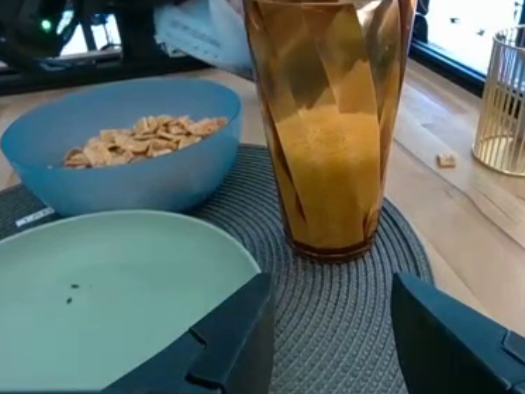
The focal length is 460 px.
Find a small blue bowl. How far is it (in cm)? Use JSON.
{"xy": [169, 182], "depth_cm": 31.0}
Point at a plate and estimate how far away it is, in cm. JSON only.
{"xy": [41, 318], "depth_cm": 26.3}
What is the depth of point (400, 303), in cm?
9.9
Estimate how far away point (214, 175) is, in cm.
34.4
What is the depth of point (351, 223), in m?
0.284
